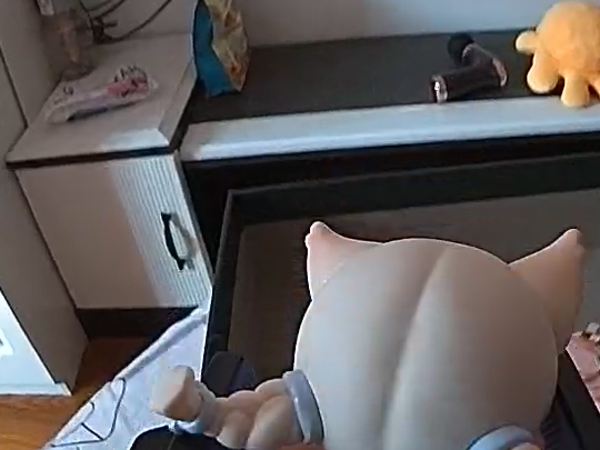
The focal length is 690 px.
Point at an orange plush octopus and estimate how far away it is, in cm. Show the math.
Location: (575, 50)
Edge pixels: (559, 2), (590, 105)
Apparent size = √((590 - 559)² + (105 - 2)²) = 108 px
Physical size ≈ 17.5 cm
Distance from the camera = focal length · physical size / apparent size = 690 · 17.5 / 108 = 111.8 cm
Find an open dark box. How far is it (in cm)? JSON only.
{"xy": [511, 195], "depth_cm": 30.5}
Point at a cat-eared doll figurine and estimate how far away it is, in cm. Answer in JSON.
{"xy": [400, 406], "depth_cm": 8.5}
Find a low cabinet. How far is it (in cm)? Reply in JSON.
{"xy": [511, 106], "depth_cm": 105.9}
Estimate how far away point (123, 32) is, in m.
1.26
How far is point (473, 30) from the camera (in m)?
1.32
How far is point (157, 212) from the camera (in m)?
1.07
